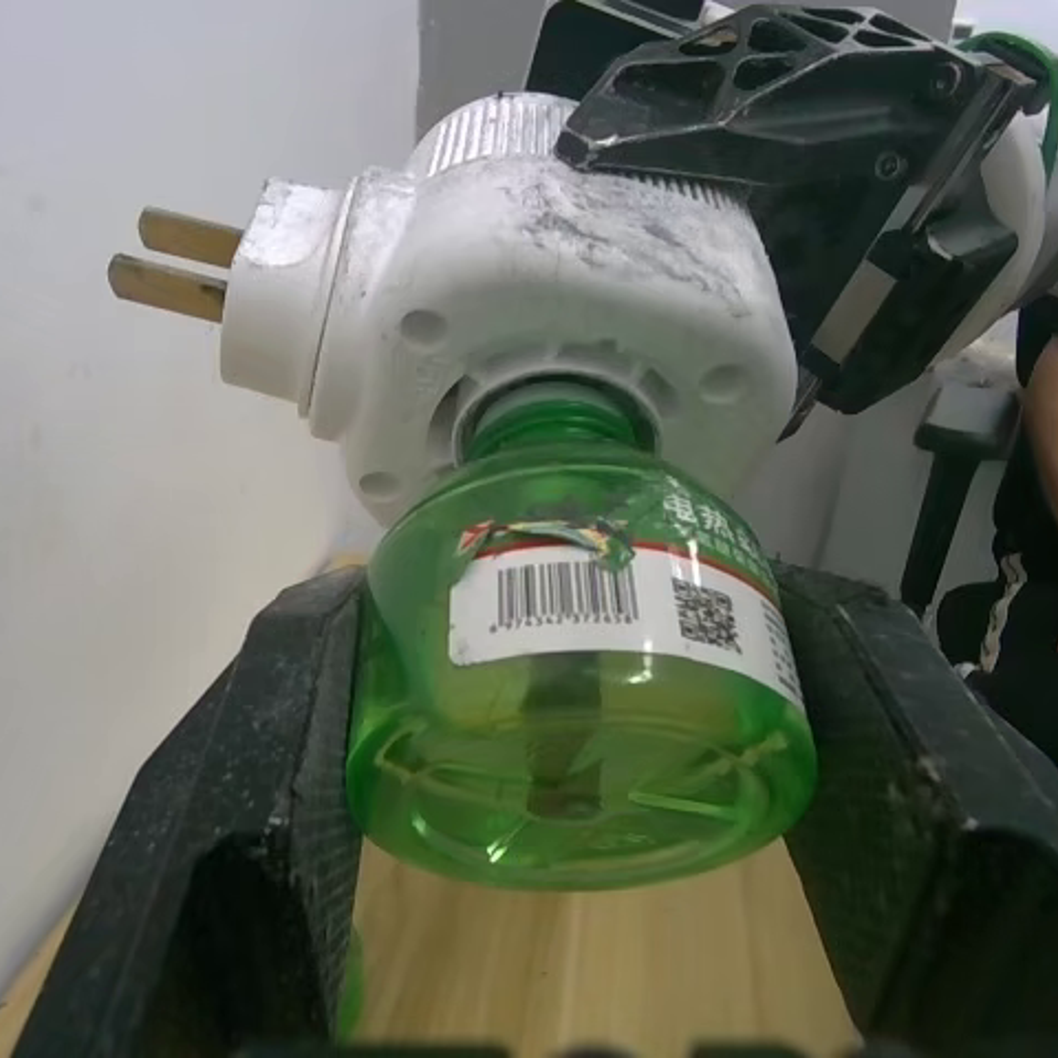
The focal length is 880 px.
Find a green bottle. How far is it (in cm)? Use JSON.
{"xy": [583, 715], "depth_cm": 6.2}
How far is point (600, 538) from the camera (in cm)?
7.0
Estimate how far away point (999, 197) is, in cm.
14.1
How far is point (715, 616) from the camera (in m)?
0.067
